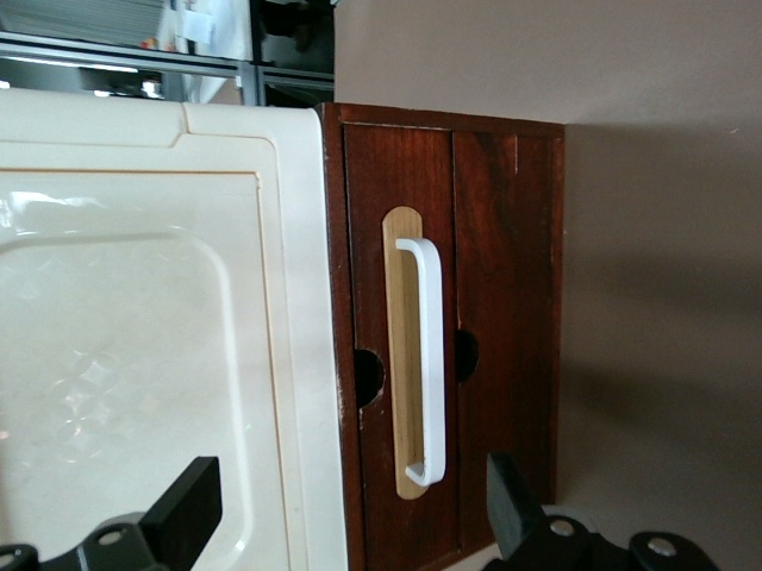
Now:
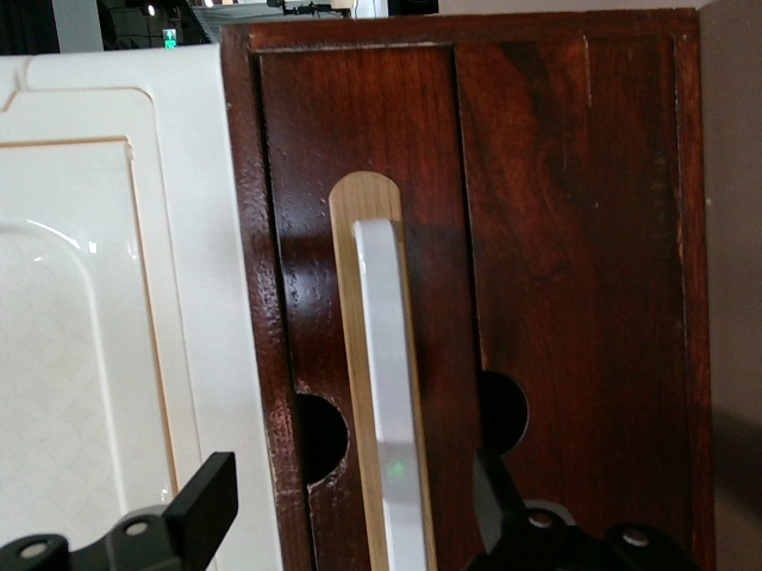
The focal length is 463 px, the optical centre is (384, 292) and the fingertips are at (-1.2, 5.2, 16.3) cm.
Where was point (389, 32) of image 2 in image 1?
[419, 119]
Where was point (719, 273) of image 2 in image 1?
[568, 272]
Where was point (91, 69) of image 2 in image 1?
[233, 121]
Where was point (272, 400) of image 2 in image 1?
[341, 354]
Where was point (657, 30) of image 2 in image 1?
[547, 134]
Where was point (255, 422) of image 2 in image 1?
[329, 370]
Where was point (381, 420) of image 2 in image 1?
[427, 364]
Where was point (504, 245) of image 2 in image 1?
[472, 254]
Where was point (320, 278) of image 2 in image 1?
[374, 274]
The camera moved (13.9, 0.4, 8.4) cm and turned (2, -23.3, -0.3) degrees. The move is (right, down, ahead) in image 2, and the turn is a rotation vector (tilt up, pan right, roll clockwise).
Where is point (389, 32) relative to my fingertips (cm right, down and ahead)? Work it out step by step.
Same point in image 1: (419, 119)
Lens distortion: small
Without the rotation = (419, 119) rotated by (-2, 23.3, 0.3) degrees = (625, 118)
Shift in x = 625 − 389 = 236 px
Pixels from centre = 625 − 384 = 241 px
Depth = (focal length × move right − pixels from centre × move ahead) ÷ shift = (463 × 13.9 − 241 × 8.4) ÷ 236 = (6435.7 − 2024.4) ÷ 236 = 4411.3 ÷ 236 = 18.7 cm
Right of the camera = (x − centre x) × depth ÷ focal length = (389 − 384) × 18.7 ÷ 463 = 0.2 cm
Down from the camera = (y − centre y) × depth ÷ focal length = (32 − 292) × 18.7 ÷ 463 = -10.5 cm
From the fingertips = (right, down, depth) − fingertips = (0.2, -10.5, 18.7) − (-1.2, 5.2, 16.3) = (1.4, -15.7, 2.4) cm
Would the fingertips close on that exact spot? no
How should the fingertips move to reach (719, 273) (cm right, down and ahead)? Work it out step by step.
Same point in image 1: (568, 272)
Lens distortion: small
Without the rotation = (568, 272) rotated by (-2, 23.3, 0.3) degrees = (846, 287)
Shift in x = 846 − 719 = 127 px
Pixels from centre = 846 − 384 = 462 px
Depth = (focal length × move right − pixels from centre × move ahead) ÷ shift = (463 × 13.9 − 462 × 8.4) ÷ 127 = (6435.7 − 3880.8) ÷ 127 = 2554.9 ÷ 127 = 20.1 cm
Right of the camera ≈ 14.7 cm
Down from the camera ≈ -0.8 cm
From the fingertips = (right, down, depth) − fingertips = (14.7, -0.8, 20.1) − (-1.2, 5.2, 16.3) = (15.9, -6.0, 3.8) cm
Would the fingertips close on that exact spot? no
